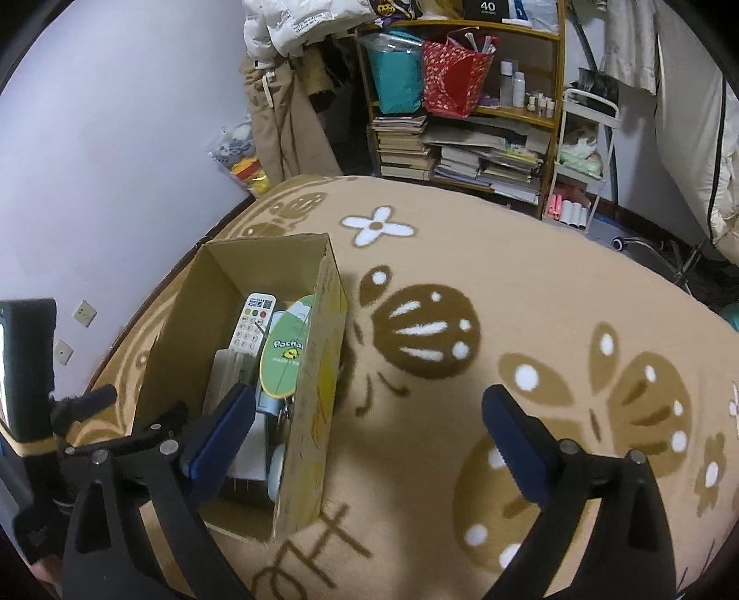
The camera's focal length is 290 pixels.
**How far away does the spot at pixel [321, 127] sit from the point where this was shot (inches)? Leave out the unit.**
36.6

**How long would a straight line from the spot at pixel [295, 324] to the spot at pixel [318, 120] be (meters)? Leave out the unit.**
0.986

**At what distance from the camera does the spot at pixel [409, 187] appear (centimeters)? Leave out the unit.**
46.4

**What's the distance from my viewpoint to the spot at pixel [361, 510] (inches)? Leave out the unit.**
8.1

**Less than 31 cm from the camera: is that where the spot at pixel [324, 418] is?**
Yes.

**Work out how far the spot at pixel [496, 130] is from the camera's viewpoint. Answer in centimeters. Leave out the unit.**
82.2

